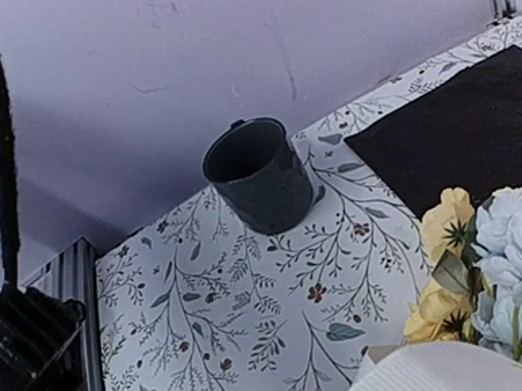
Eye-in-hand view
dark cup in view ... Yes
